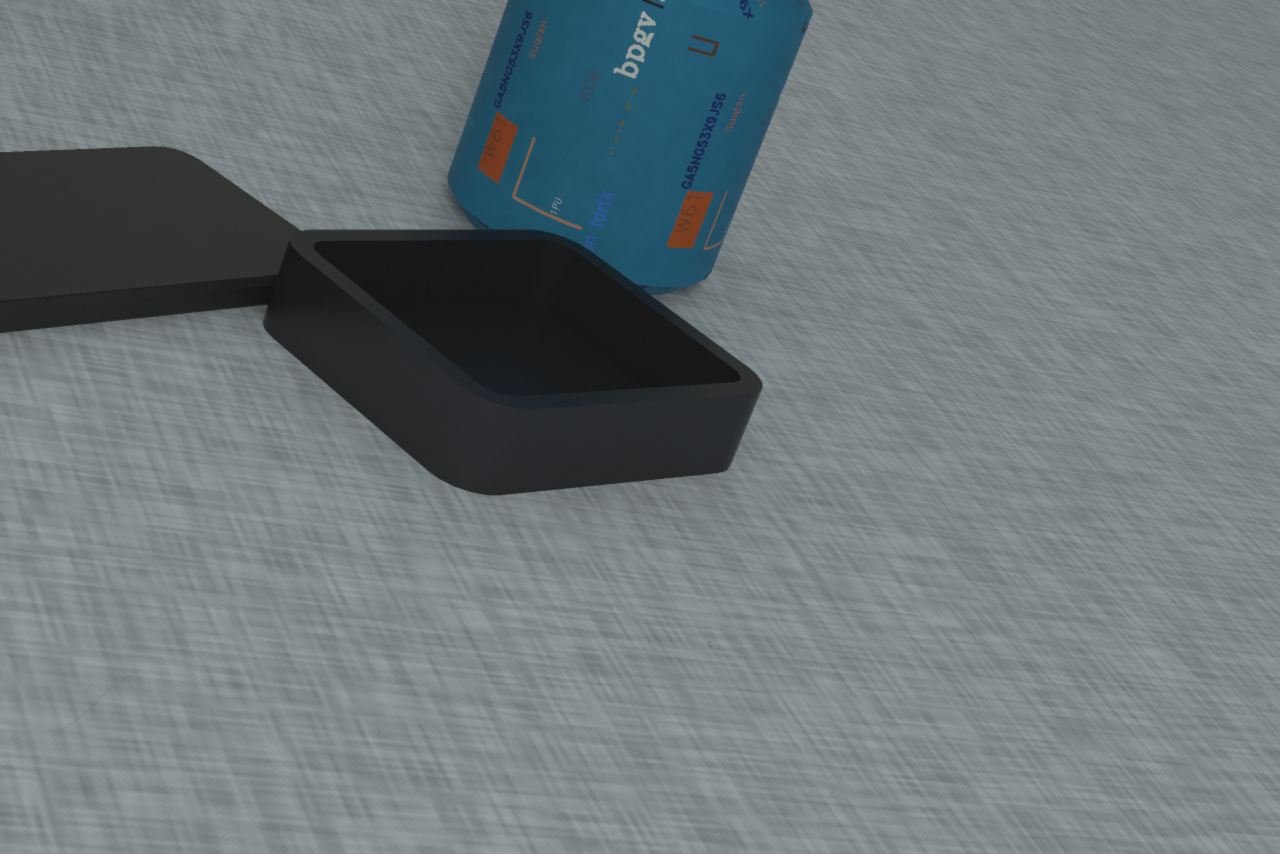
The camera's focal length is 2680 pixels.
For my depth test, please say which of the spot at pixel (1062, 718) and the spot at pixel (599, 59) is the farther object. Format: JSON
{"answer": "spot at pixel (599, 59)"}
Say whether the tray seen at (511, 345) is located less than 100 cm from the camera that shot this. Format: JSON
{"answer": true}
Quick one: depth of the spot at pixel (753, 202) (centimeters)? Format: JSON
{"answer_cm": 88.3}
Find the distance between the spot at pixel (590, 466) and the camera. Measure in centimeters. Format: JSON
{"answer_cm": 63.6}
Quick one: depth of the spot at pixel (497, 170) (centimeters)? Format: JSON
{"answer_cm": 75.3}
